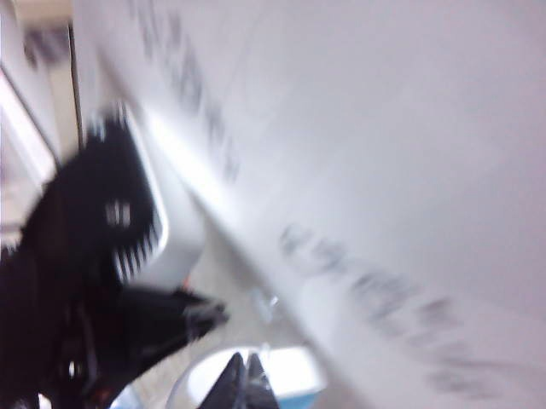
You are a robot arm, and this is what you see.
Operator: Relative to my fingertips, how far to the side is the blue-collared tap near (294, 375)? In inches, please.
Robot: I'd say 0.6 inches to the right.
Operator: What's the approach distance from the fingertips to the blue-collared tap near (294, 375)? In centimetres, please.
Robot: Roughly 2.3 centimetres ahead of the tips.
